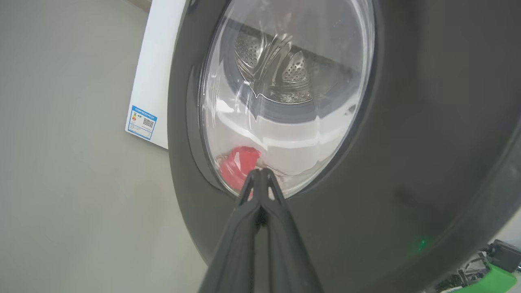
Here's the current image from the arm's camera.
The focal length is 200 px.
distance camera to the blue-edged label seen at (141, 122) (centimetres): 57.2
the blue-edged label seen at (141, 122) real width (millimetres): 70
